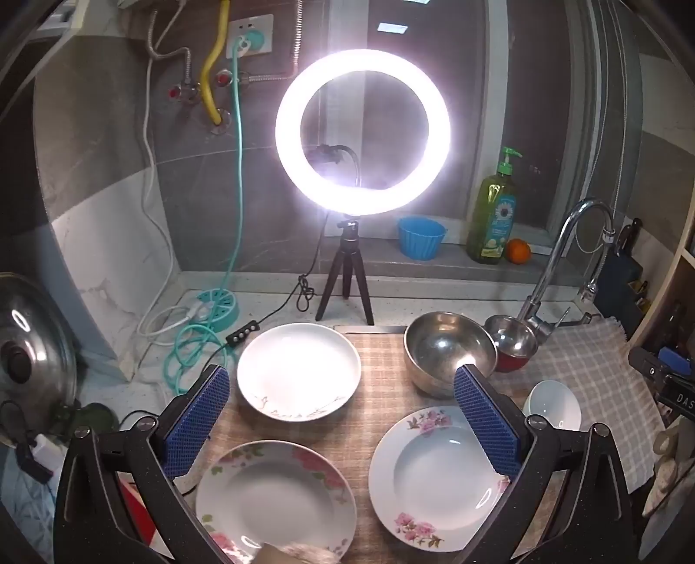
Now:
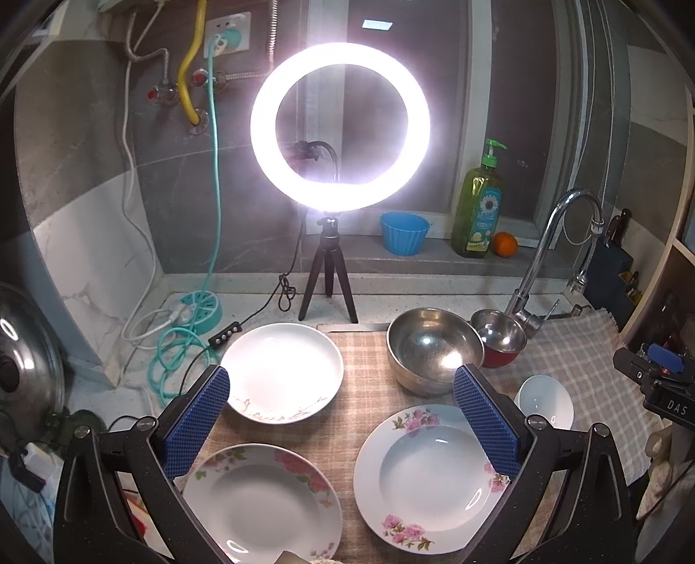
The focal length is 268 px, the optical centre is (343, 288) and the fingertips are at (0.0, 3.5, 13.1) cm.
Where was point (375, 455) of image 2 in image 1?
[390, 454]
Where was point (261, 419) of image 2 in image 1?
[278, 417]
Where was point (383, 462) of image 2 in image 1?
[397, 461]
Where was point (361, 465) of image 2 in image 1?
[376, 464]
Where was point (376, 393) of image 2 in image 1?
[392, 393]
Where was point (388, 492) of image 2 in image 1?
[402, 491]
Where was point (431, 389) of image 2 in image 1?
[445, 391]
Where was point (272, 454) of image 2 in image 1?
[289, 451]
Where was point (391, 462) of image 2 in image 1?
[405, 461]
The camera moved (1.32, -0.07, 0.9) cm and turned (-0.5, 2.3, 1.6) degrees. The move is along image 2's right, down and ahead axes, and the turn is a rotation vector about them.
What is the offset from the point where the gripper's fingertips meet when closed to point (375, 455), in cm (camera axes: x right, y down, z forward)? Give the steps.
In image 1: (390, 454)
Lens distortion: too large to triangulate
Estimated depth ≈ 26.6 cm
Right of the camera ≈ 3.8 cm
Down from the camera ≈ 19.4 cm
Offset = (right, down, depth) − fingertips = (3.8, 19.4, 26.6) − (0.0, 3.5, 13.1) = (3.8, 15.9, 13.5) cm
Between the fingers? no
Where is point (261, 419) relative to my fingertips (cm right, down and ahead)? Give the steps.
In image 1: (278, 417)
Lens distortion: too large to triangulate
Estimated depth ≈ 29.5 cm
Right of the camera ≈ -10.2 cm
Down from the camera ≈ 16.4 cm
Offset = (right, down, depth) − fingertips = (-10.2, 16.4, 29.5) − (0.0, 3.5, 13.1) = (-10.2, 12.9, 16.4) cm
Between the fingers? no
